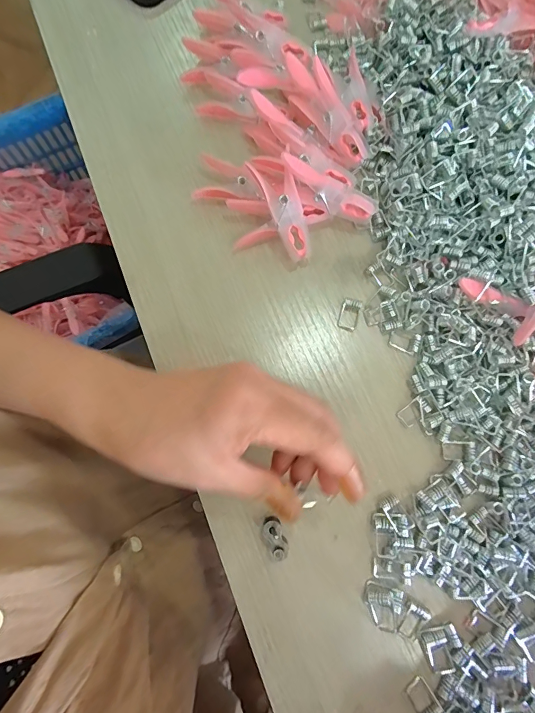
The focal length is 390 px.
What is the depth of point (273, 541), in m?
0.243
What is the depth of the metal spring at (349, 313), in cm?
29.2
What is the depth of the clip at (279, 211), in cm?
28.9
